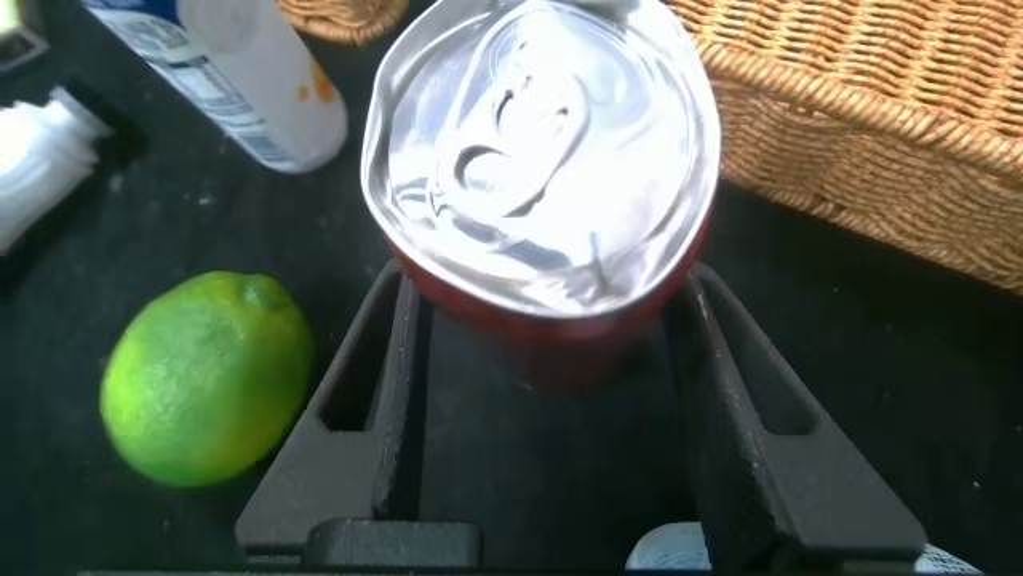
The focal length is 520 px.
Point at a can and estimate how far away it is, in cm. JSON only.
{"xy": [541, 144], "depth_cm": 9.4}
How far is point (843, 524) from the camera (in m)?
0.076
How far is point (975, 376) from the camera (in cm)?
17.9
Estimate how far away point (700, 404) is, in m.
0.109
